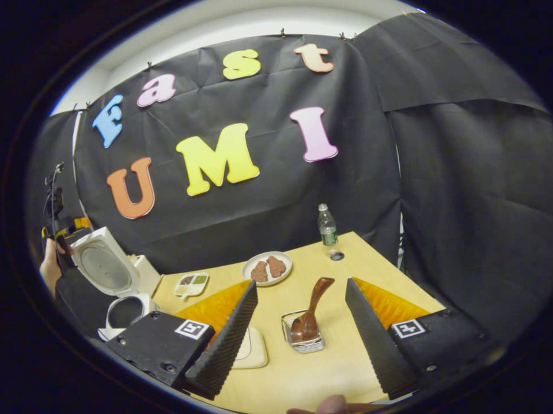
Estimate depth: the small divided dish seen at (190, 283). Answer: 66.9 centimetres.
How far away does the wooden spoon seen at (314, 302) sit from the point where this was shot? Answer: 29.7 centimetres.
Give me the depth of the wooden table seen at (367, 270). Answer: 51.8 centimetres.
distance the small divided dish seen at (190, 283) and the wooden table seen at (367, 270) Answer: 69.9 centimetres.
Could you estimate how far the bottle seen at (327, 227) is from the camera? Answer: 62.1 centimetres.
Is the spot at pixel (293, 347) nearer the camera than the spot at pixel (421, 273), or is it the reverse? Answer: The spot at pixel (293, 347).
